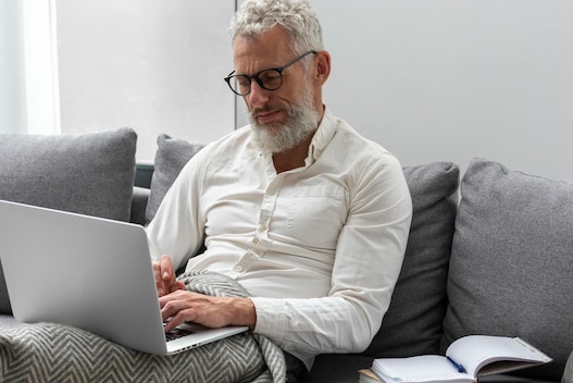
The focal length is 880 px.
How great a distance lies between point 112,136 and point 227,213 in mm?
480

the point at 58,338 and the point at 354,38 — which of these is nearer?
the point at 58,338

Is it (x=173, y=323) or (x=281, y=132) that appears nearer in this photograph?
(x=173, y=323)

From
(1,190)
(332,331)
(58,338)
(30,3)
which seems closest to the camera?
(58,338)

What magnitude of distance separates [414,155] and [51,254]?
1.31 metres

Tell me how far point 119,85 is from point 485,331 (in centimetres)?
174

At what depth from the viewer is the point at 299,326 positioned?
1.81 m

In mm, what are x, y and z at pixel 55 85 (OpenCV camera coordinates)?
(-855, -393, 3268)

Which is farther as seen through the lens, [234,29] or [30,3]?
[30,3]

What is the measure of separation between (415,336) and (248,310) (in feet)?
1.59

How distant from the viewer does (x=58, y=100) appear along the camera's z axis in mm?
3261

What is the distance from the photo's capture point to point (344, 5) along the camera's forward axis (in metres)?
2.67

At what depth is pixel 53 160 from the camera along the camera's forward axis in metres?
2.37

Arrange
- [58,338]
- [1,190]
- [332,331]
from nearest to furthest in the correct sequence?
[58,338], [332,331], [1,190]

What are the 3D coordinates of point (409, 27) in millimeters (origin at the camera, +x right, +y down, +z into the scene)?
(361, -481, 2575)

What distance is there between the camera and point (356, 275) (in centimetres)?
189

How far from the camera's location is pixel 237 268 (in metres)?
2.01

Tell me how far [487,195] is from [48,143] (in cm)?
119

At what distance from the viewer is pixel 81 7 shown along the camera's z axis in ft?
10.4

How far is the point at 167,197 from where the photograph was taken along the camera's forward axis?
224 centimetres

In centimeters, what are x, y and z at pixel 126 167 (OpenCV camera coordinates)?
(-44, -7, 239)

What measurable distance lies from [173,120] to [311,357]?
4.56 feet

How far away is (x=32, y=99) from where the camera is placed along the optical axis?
3.27 meters
